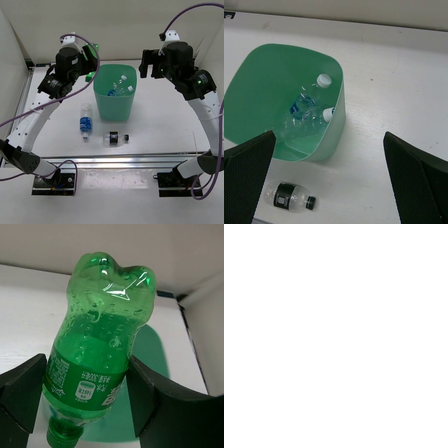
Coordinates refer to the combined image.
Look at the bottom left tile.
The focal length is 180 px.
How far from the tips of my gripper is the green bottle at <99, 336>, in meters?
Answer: 0.041
